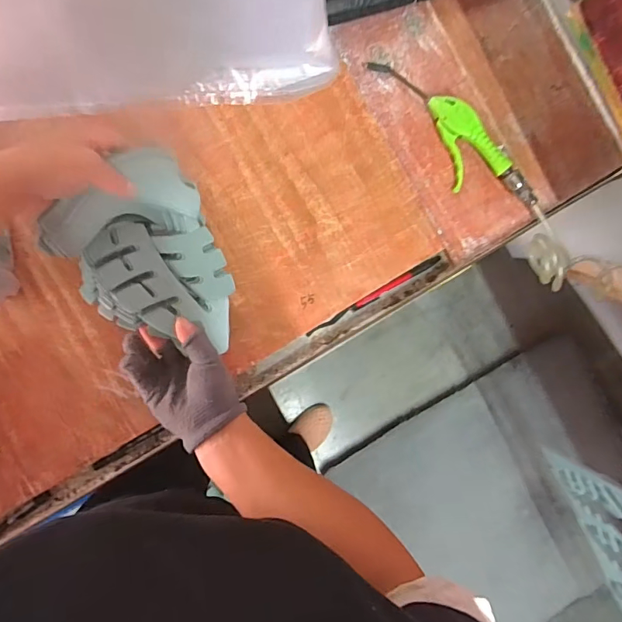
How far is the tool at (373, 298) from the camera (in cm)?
60.9
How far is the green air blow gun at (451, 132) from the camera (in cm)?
59.7
